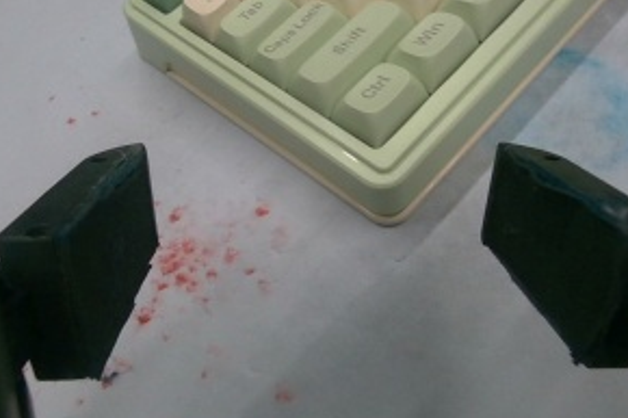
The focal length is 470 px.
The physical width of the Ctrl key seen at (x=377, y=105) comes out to 2 centimeters.
